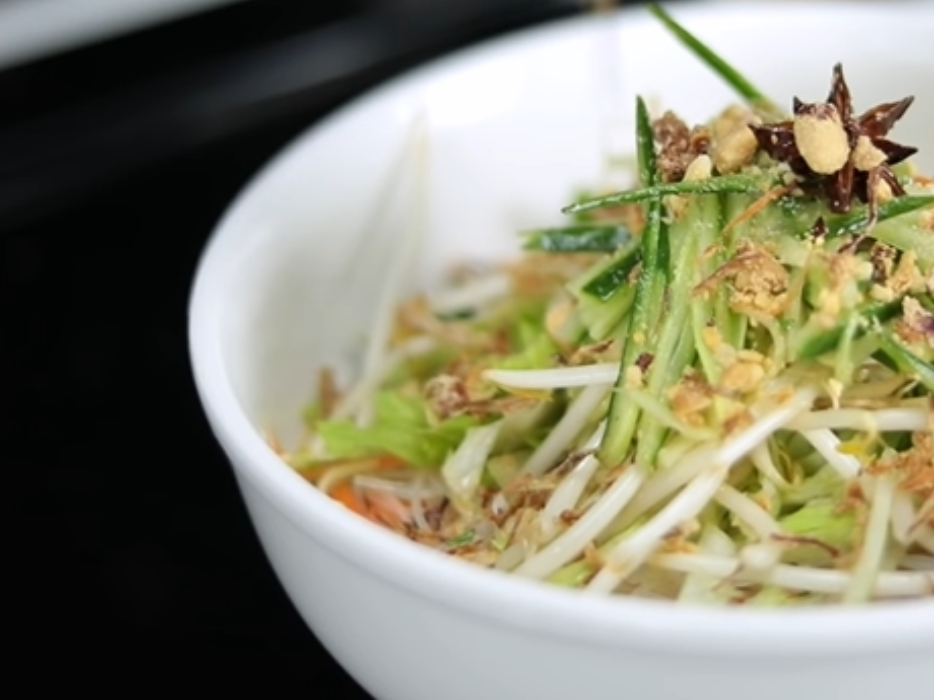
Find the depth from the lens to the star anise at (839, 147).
379 mm
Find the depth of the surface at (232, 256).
417 mm
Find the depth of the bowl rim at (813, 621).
327 mm
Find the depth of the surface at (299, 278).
439 mm
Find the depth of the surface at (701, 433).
373 mm
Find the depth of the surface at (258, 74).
612 mm
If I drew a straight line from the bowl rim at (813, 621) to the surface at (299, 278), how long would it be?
146 mm
